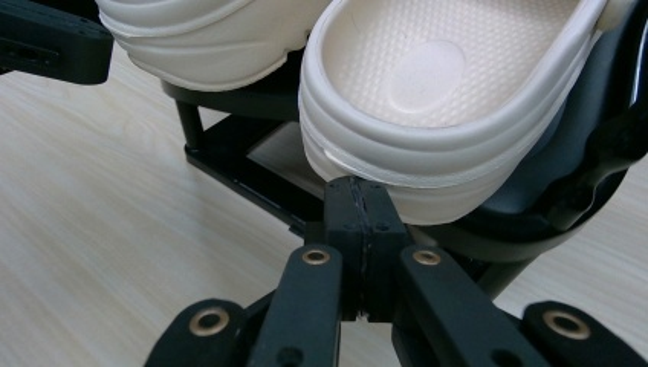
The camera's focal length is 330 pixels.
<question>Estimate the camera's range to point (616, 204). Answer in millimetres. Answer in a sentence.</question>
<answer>The camera sees point (616, 204) at a depth of 299 mm.</answer>
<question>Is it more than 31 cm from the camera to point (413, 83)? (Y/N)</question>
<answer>N.</answer>
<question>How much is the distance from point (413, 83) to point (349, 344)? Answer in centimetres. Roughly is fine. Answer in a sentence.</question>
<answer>Point (349, 344) lies at a distance from point (413, 83) of about 16 cm.</answer>
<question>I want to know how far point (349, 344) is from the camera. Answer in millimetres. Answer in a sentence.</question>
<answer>From where the picture was taken, point (349, 344) is about 202 mm away.</answer>
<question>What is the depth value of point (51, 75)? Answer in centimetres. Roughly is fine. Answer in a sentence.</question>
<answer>The estimated depth of point (51, 75) from the camera is 14 cm.</answer>
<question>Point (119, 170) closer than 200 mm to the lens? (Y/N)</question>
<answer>N.</answer>
